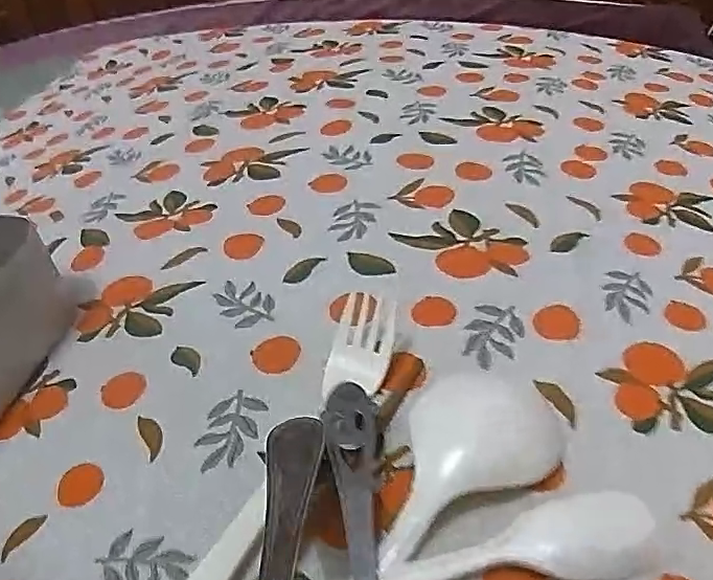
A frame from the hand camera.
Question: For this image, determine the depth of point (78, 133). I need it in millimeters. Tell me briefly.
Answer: From the viewpoint of this photo, point (78, 133) is 506 millimeters away.

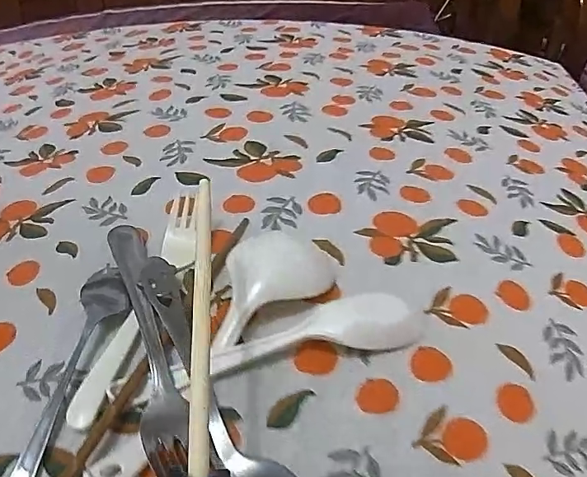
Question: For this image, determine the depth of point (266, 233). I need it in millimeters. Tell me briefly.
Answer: From the viewpoint of this photo, point (266, 233) is 267 millimeters away.

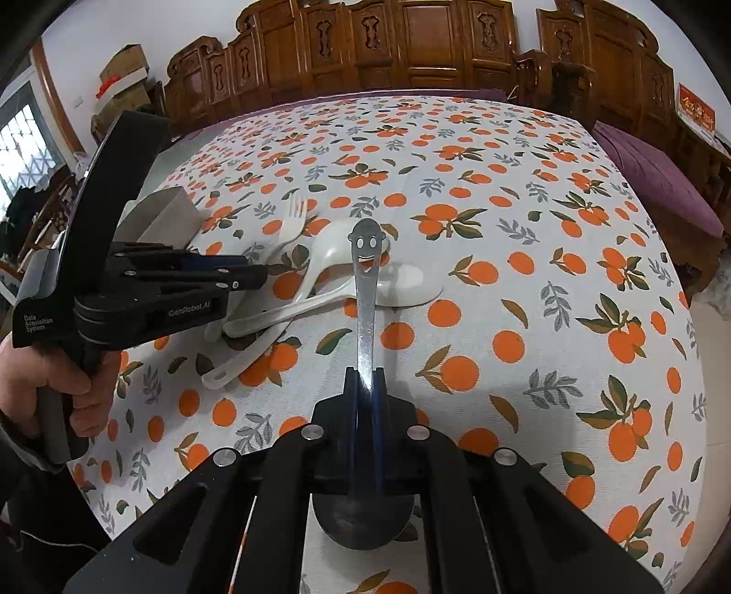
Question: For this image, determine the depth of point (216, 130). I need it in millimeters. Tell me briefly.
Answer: From the viewpoint of this photo, point (216, 130) is 1094 millimeters away.

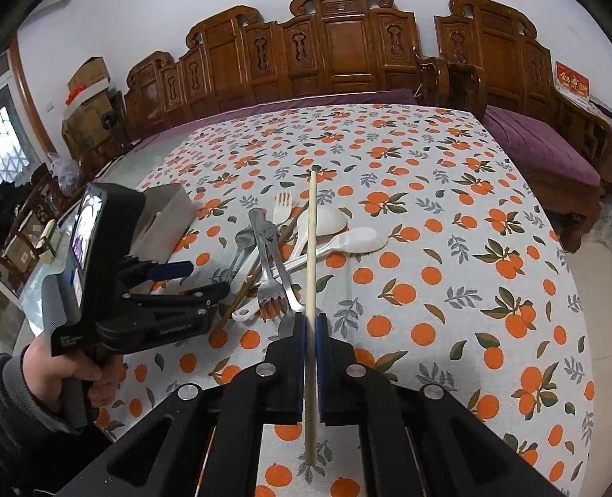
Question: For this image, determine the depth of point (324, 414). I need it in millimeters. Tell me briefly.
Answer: From the viewpoint of this photo, point (324, 414) is 64 millimeters away.

